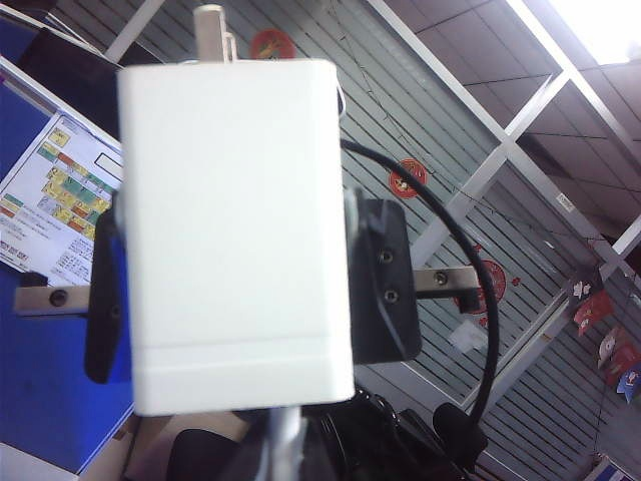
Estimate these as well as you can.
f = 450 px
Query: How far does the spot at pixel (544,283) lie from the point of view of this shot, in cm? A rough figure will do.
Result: It's roughly 222 centimeters from the lens.
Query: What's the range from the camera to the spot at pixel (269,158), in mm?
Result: The depth is 87 millimeters.
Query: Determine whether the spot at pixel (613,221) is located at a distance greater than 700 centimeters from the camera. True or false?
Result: False
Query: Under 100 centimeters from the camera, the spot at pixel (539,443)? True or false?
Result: False
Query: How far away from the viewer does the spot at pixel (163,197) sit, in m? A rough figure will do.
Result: Depth: 0.09 meters.
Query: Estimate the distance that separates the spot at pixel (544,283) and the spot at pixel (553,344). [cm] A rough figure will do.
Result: The distance is about 35 centimeters.
